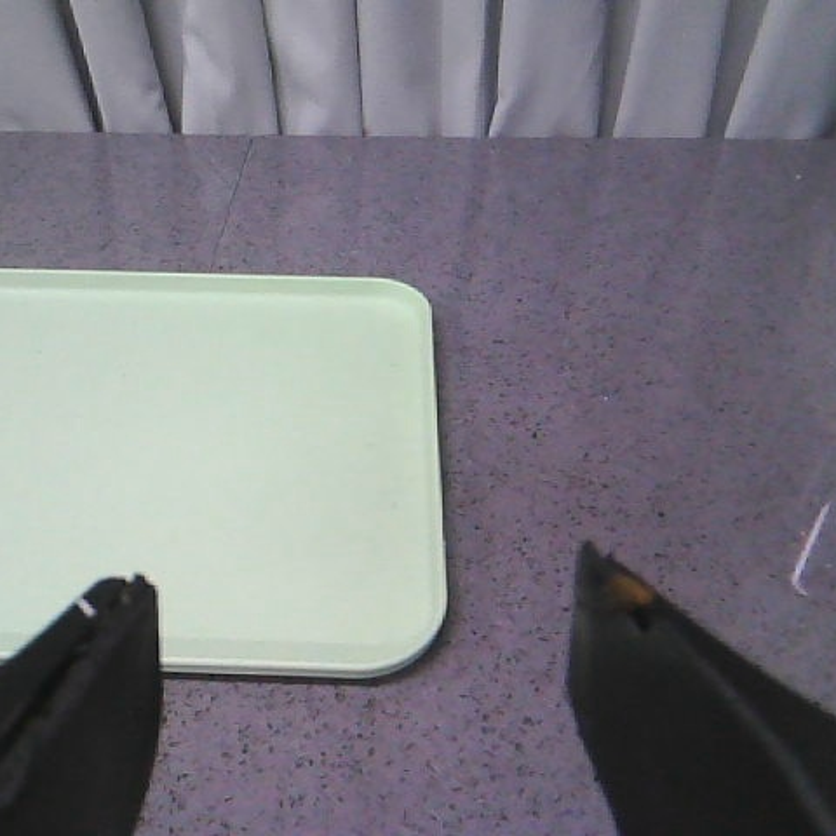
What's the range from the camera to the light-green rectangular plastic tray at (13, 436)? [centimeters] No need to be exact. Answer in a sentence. Its depth is about 42 cm.
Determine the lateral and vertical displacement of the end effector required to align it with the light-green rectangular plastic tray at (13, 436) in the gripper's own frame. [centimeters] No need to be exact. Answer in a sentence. The gripper should go 17 cm left and 9 cm down.
